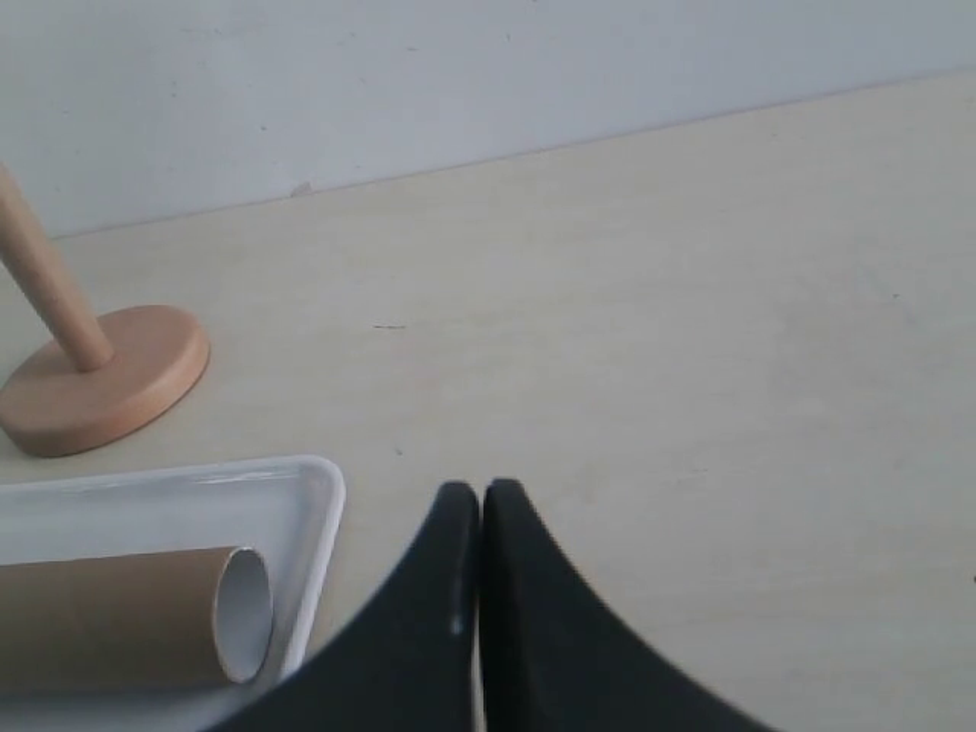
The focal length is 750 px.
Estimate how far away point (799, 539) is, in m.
0.31
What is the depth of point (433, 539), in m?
0.10
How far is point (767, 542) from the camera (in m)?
0.31
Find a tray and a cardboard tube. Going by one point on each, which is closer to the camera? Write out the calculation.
Tray: pixel (276, 507), depth ≈ 38.4 cm
Cardboard tube: pixel (171, 618), depth ≈ 28.1 cm
Depths: 28.1 < 38.4
Closer: cardboard tube
